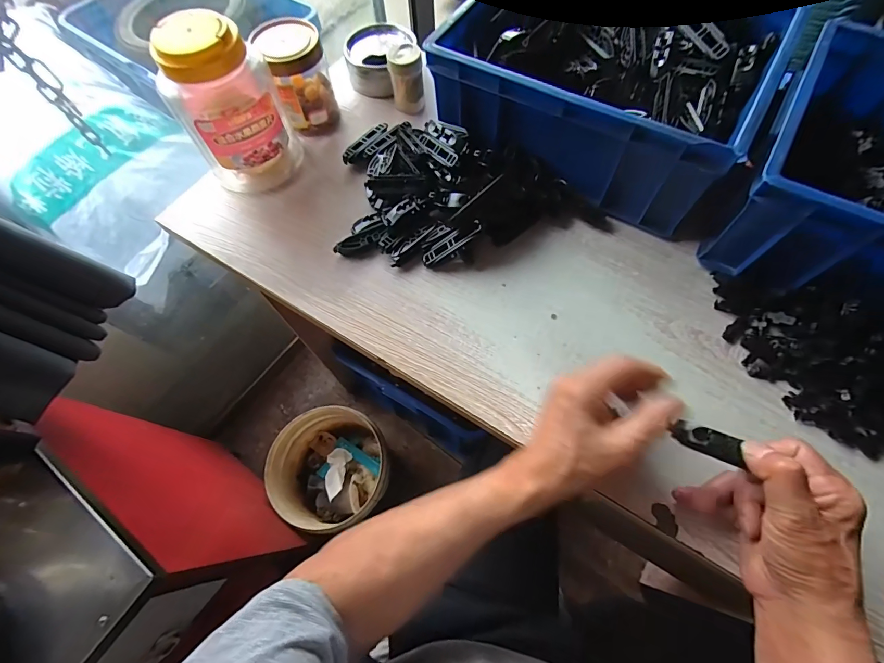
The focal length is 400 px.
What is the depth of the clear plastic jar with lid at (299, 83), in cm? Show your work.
Edges: (274, 19), (331, 131)
Actual span ~ 16.7 cm
Span in pixels = sqrt((331 - 274)**2 + (131 - 19)**2) = 126 px
Depth = focal length * actual span / span in pixels = 400 * 16.7 / 126 = 53.0 cm
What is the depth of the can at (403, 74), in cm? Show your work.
Edges: (403, 43), (409, 115)
Actual span ~ 9.9 cm
Span in pixels = sqrt((409 - 403)**2 + (115 - 43)**2) = 72 px
Depth = focal length * actual span / span in pixels = 400 * 9.9 / 72 = 55.0 cm
